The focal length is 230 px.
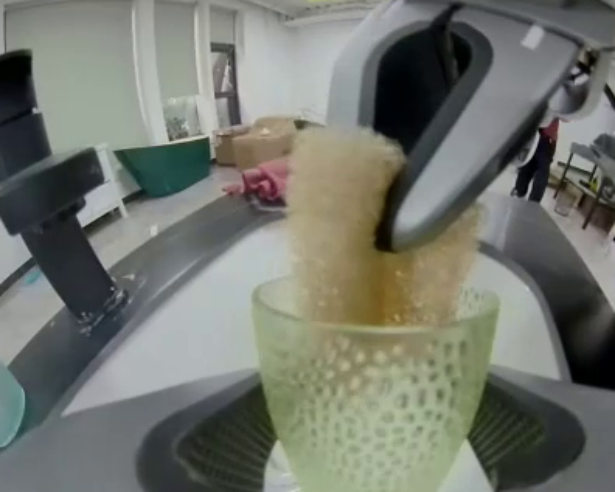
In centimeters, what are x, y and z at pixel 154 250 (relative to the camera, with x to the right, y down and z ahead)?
(-16.5, 0.4, 24.1)

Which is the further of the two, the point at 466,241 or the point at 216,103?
the point at 216,103

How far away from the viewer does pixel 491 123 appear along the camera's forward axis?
5.1 centimetres

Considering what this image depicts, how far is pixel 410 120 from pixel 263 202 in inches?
9.64

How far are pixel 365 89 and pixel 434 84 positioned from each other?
4.2cm

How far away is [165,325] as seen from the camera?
0.584 feet

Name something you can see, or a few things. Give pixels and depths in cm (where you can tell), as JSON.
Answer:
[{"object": "tan sponge", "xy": [337, 221], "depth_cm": 6.5}, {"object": "pale green dimpled cup", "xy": [376, 413]}]

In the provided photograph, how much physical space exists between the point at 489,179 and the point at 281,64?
5084 millimetres

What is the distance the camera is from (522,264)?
16.8 centimetres

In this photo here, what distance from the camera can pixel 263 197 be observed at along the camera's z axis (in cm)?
31.5

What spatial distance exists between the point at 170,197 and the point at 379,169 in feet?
9.904

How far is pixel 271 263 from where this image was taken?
23.2 cm

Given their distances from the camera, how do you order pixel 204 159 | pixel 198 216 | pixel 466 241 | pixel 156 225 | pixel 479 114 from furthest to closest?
pixel 204 159
pixel 156 225
pixel 198 216
pixel 466 241
pixel 479 114

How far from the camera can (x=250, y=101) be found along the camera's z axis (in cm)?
400.7

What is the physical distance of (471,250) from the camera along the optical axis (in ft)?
0.265

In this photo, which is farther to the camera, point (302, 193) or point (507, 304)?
point (507, 304)

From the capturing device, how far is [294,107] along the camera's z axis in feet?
13.767

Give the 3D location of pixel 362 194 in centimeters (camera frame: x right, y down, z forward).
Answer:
(1.5, -1.5, 6.3)
